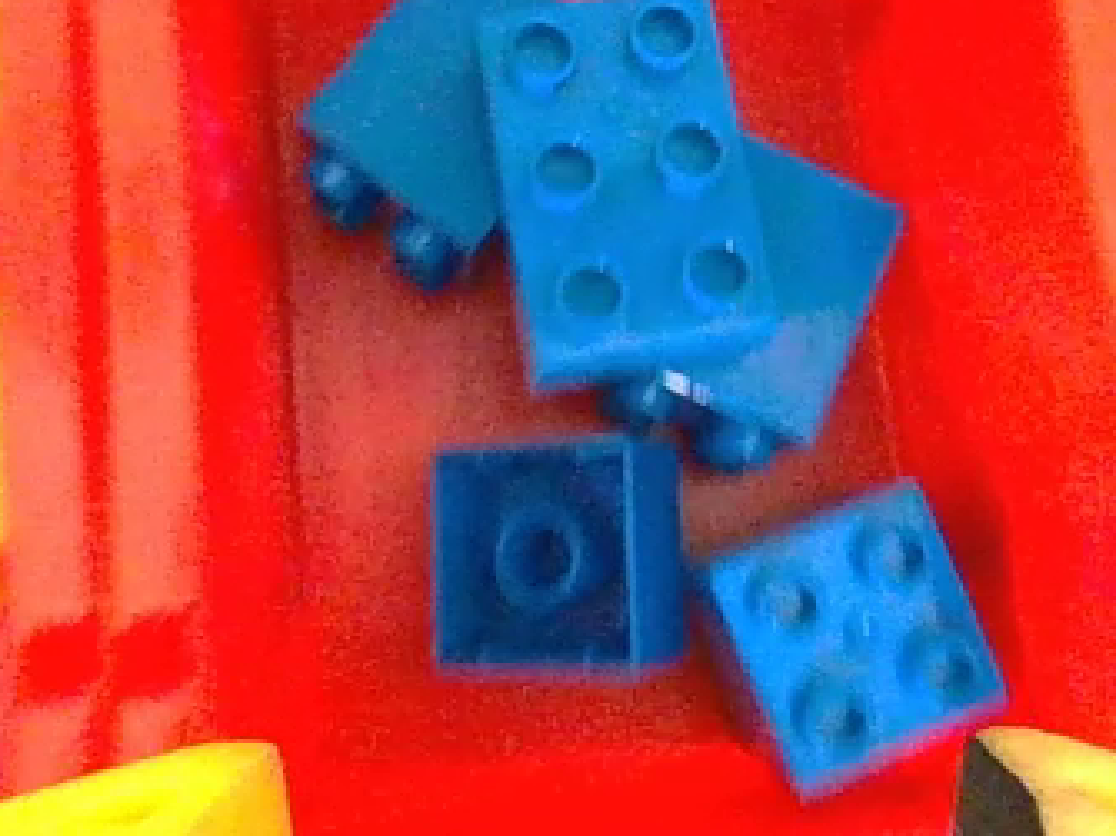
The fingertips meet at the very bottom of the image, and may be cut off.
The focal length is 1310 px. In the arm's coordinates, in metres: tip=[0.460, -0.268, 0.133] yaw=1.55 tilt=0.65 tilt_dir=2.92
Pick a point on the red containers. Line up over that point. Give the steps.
Red containers: pixel (1107, 184)
Going straight down, the gripper lands at: (515, 691)
Offset right in the image ≈ 0.063 m
Offset up in the image ≈ 0.058 m
Image right, in the arm's axes = (cos(yaw), sin(yaw)) = (cos(1.55), sin(1.55)) = (0.021, 1.000)
Image up, in the arm's axes = (-sin(yaw), cos(yaw)) = (-1.000, 0.021)
Move = offset right × image right + offset up × image up = 0.063 × (0.021, 1.000) + 0.058 × (-1.000, 0.021) = (-0.057, 0.064) m
Target = tip + move = (0.460, -0.268) + (-0.057, 0.064) = (0.403, -0.204) m
Length of the move = √((-0.057)² + 0.064²) = 0.086 m
Lined up already (within 0.02 m)? 0.086 ≥ 0.02, so no
